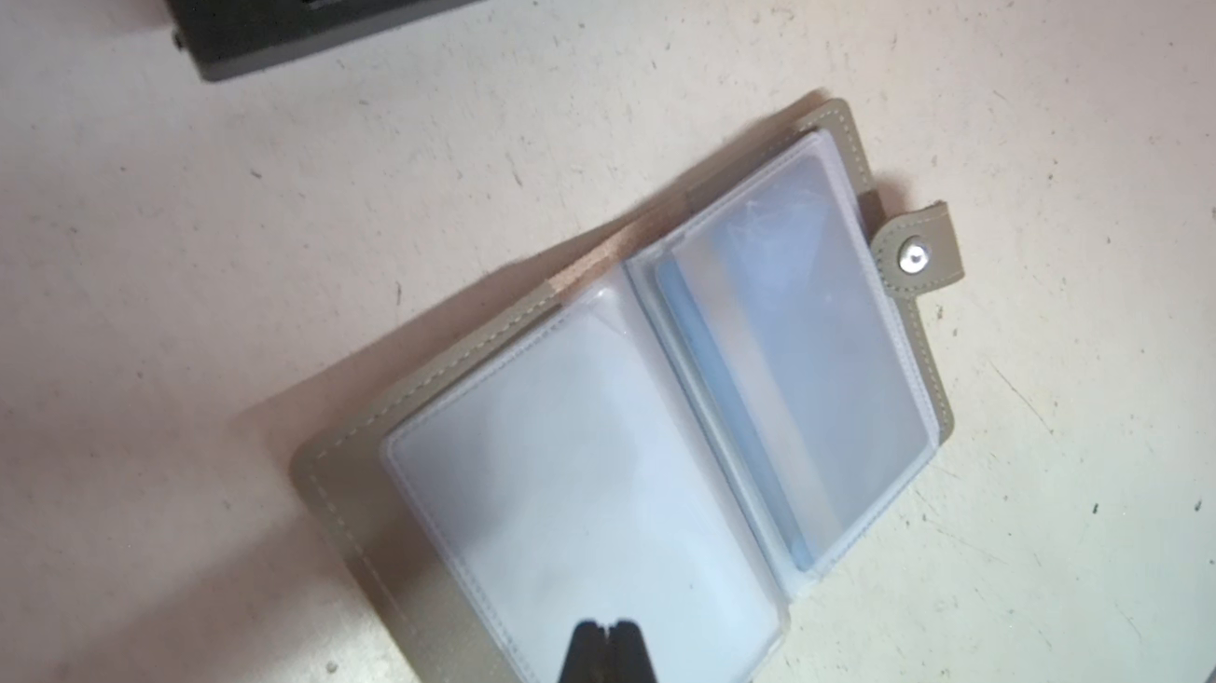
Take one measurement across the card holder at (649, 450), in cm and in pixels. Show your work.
Real size: about 16.7 cm
Edge pixels: (410, 660), (961, 271)
Apparent size = sqrt((961 - 410)^2 + (660 - 271)^2) = 674 px
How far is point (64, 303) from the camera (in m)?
0.099
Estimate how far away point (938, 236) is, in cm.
17.2
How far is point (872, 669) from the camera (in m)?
0.186
